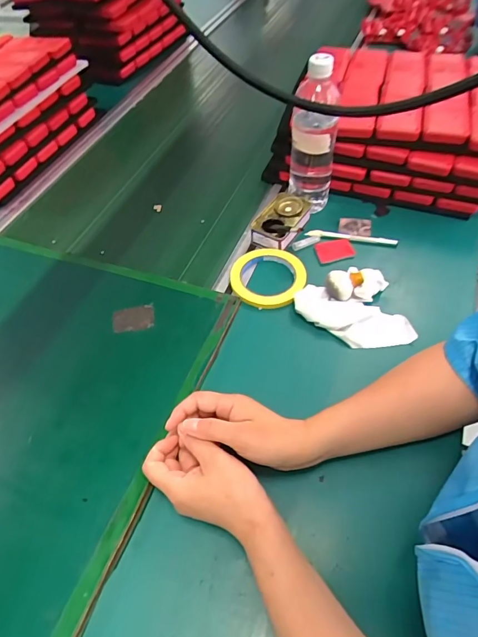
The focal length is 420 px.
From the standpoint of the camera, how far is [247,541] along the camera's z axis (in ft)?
1.173

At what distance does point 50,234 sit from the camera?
861 mm

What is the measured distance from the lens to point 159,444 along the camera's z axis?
41.8cm

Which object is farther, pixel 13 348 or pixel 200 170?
pixel 200 170

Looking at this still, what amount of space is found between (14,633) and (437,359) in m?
0.479

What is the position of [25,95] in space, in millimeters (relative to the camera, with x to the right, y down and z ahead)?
(-465, -487, 910)

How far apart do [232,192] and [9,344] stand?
0.448m

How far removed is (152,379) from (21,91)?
2.566 feet

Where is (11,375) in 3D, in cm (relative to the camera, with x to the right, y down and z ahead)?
(-28.9, 7.2, 52.9)

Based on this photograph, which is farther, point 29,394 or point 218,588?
point 29,394

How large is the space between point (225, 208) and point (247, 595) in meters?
0.613

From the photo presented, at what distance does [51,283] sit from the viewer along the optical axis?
618 millimetres

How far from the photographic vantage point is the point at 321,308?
21.76 inches

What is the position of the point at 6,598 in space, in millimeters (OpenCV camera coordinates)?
(-209, 251, 374)

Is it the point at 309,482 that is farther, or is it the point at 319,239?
the point at 319,239

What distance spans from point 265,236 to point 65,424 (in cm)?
37.0

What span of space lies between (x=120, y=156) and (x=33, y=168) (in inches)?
11.06

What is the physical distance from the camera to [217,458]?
1.281 feet

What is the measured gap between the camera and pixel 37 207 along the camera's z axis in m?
0.816

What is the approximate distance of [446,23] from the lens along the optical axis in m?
1.036

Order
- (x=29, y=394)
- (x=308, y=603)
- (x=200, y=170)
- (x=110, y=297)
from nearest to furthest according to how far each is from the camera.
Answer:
(x=308, y=603) < (x=29, y=394) < (x=110, y=297) < (x=200, y=170)

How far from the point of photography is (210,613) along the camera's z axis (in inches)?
14.81

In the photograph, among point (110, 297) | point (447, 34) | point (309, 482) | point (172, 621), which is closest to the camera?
point (172, 621)
